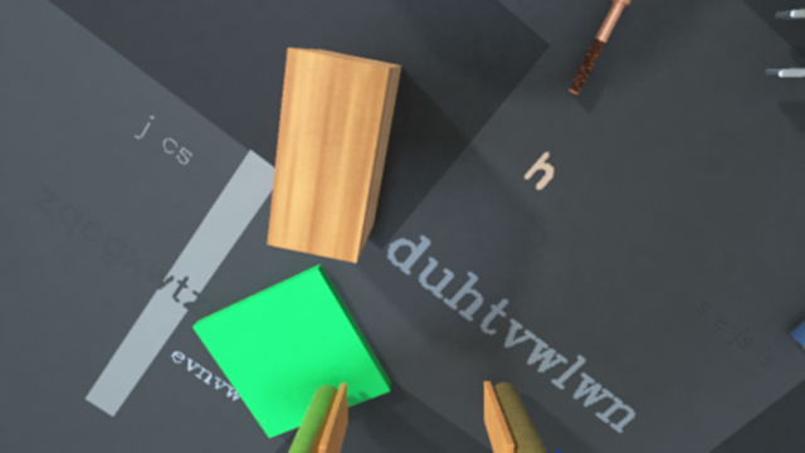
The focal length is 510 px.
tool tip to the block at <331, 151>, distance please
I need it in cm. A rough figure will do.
9 cm
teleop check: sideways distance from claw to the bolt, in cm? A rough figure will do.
Right by 4 cm
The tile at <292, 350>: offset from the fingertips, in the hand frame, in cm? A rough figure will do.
Left by 4 cm; up by 2 cm; forward by 0 cm
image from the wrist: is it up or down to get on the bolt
Up
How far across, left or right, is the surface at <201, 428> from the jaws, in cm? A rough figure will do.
Left by 7 cm
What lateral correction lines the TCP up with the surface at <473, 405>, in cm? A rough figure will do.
Right by 2 cm
